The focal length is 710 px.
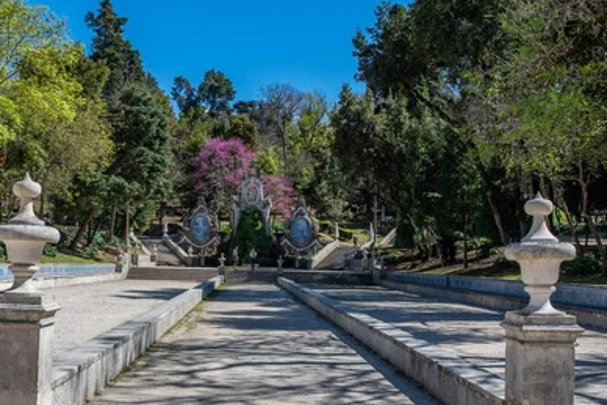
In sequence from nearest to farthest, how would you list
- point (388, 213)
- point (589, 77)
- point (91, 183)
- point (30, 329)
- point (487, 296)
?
point (30, 329) < point (589, 77) < point (487, 296) < point (91, 183) < point (388, 213)

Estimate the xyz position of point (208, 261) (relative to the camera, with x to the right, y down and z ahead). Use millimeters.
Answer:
(-7218, 4534, 53516)

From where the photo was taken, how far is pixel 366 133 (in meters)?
36.9

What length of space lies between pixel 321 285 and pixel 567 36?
22473mm

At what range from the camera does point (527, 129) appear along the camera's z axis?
62.7 feet

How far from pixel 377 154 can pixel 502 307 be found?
17.6 meters

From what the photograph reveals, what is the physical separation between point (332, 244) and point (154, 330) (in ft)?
153

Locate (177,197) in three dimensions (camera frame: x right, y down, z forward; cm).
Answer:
(-1245, -46, 6942)

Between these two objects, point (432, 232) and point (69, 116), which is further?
point (432, 232)

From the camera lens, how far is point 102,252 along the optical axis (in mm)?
50094

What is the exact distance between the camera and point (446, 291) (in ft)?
87.7

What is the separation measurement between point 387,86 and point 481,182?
6372mm

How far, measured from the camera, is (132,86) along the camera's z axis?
49.8 m

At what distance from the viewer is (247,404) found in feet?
23.1

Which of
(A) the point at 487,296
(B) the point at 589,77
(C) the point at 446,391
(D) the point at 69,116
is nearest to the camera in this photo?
(C) the point at 446,391

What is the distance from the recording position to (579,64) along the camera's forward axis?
18423 mm

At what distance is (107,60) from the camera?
55.7 metres

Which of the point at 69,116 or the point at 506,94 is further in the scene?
the point at 69,116

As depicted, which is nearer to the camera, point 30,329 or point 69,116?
point 30,329

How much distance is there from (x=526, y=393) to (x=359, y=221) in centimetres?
7572

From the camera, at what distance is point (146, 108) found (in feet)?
159

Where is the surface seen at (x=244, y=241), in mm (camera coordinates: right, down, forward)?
(-4425, 2950, 53081)

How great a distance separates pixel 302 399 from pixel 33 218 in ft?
11.4
